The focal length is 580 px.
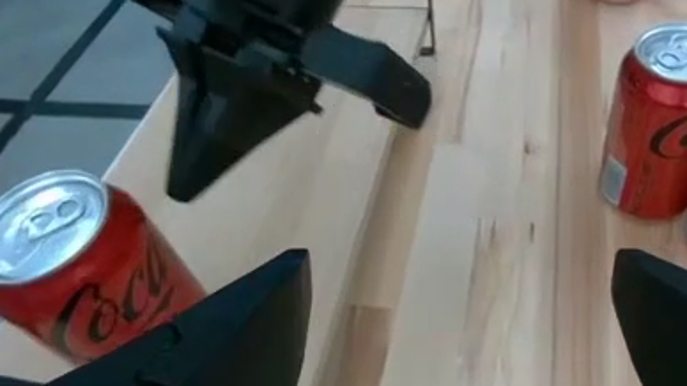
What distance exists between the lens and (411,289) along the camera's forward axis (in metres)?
0.38

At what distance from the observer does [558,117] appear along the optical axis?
1.473 ft

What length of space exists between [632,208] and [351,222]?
189 millimetres

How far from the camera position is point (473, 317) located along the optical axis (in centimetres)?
35.5

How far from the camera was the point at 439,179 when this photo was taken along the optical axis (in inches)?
17.08

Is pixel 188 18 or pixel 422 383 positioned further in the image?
pixel 422 383

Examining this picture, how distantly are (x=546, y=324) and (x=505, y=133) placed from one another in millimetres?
169

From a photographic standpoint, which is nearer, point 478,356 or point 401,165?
point 478,356

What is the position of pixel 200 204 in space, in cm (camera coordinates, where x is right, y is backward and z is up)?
(-9.5, -40.2, -0.7)

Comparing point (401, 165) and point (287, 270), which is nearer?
point (287, 270)

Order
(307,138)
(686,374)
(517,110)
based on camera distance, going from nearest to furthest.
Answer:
(686,374), (307,138), (517,110)

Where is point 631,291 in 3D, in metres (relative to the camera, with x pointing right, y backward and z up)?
(0.050, -0.094, -0.017)

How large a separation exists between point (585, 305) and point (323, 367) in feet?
0.54

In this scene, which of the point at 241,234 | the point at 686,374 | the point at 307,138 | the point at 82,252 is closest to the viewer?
the point at 686,374

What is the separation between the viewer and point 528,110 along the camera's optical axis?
462mm

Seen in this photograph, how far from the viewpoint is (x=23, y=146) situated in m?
1.87

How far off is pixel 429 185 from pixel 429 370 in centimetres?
14.7

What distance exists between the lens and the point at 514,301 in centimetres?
35.6

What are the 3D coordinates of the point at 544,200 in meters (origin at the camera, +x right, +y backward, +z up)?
(0.145, -0.401, -0.006)

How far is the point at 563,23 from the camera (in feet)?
1.72

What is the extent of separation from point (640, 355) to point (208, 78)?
0.22 meters

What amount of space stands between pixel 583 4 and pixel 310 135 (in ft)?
1.04

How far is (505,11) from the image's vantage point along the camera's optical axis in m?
0.56
